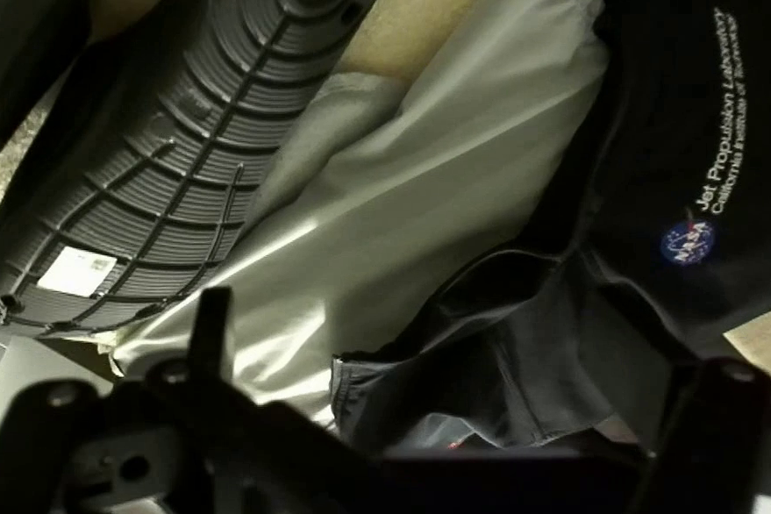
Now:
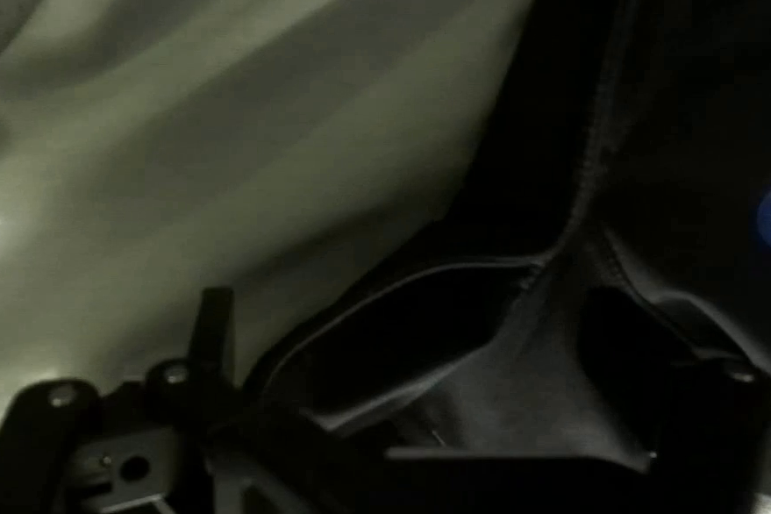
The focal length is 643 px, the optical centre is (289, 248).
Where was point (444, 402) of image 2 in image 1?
[506, 327]
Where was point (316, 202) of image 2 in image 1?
[458, 225]
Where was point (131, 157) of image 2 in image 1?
[382, 201]
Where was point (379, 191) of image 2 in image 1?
[488, 222]
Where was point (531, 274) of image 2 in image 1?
[555, 266]
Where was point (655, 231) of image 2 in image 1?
[613, 248]
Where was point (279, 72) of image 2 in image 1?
[453, 170]
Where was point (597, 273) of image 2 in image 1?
[585, 266]
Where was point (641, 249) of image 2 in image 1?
[606, 256]
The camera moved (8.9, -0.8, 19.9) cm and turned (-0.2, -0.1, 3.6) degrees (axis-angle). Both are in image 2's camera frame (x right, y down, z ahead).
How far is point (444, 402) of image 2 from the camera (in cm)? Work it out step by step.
In image 1: (506, 327)
Lens distortion: small
Without the rotation = (506, 327) rotated by (0.2, 0.1, -3.6) degrees = (512, 311)
Disparity in y = 311 − 402 = -91 px
Pixels from centre = 311 − 248 = 63 px
Depth = (focal length × move down − pixels from centre × move ahead) / disparity = (643 × (-0.8) − 63 × 19.9) / (-91) = (-514.4 − 1253.7) / (-91) = -1768.1 / (-91) = 19.4 cm
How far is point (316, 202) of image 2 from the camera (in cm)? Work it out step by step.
In image 1: (458, 225)
Lens distortion: small
Without the rotation = (458, 225) rotated by (0.2, 0.1, -3.6) degrees = (457, 212)
Disparity in x = 457 − 316 = 141 px
Pixels from centre = 457 − 289 = 168 px
Depth = (focal length × move right − pixels from centre × move ahead) / disparity = (643 × 8.9 − 168 × 19.9) / 141 = (5722.7 − 3343.2) / 141 = 2379.5 / 141 = 16.9 cm
